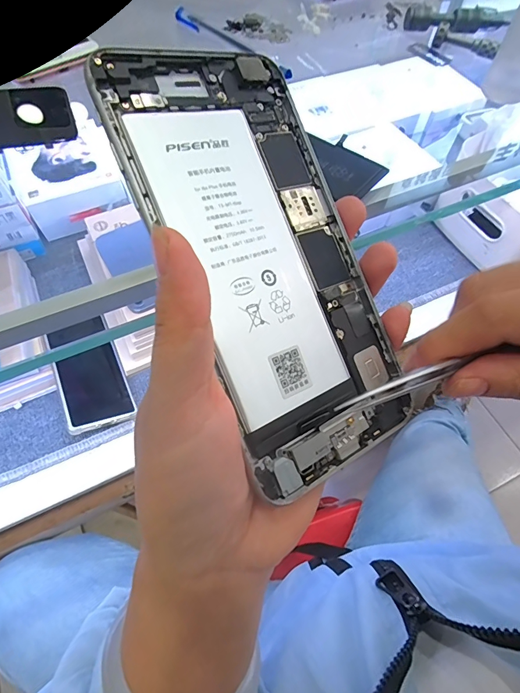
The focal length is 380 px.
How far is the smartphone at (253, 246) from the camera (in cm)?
13.8
